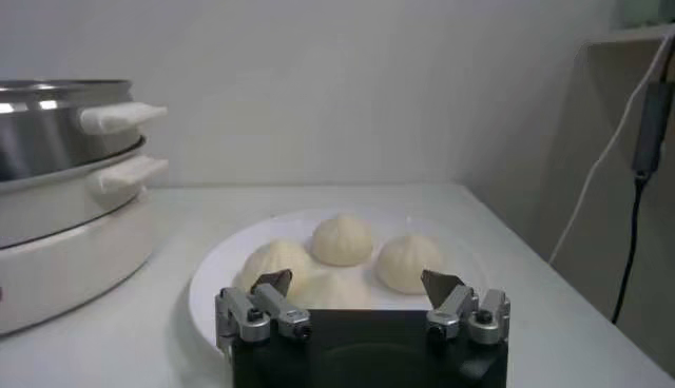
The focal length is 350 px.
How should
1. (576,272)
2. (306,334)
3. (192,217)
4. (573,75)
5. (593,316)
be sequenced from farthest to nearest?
1. (576,272)
2. (573,75)
3. (192,217)
4. (593,316)
5. (306,334)

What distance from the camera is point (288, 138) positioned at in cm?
69.1

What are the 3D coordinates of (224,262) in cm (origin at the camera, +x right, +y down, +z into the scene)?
(-12.6, 6.8, 37.5)

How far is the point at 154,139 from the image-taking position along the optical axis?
0.684 meters

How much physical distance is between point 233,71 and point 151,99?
0.551ft

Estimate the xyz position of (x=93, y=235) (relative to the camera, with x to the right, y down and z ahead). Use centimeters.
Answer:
(-24.5, 3.7, 34.3)

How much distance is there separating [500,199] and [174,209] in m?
0.649

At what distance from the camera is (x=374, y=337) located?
147 mm

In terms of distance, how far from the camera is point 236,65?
0.643 meters

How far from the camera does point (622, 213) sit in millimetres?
753

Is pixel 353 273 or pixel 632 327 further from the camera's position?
pixel 632 327

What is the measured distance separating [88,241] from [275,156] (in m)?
0.402

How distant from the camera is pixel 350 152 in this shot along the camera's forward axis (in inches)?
27.71

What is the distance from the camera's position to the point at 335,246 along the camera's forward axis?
394mm

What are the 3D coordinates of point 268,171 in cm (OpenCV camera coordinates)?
(-14.9, -5.4, 71.2)

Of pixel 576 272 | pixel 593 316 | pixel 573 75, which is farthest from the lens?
pixel 576 272

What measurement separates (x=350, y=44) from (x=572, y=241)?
64.7 cm

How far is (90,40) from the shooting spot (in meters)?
0.620

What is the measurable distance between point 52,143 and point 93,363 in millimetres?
190

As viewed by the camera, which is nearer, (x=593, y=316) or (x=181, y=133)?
(x=593, y=316)

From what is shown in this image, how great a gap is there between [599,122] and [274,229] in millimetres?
684

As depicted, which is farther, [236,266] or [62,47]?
[62,47]

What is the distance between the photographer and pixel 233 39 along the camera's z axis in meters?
0.627
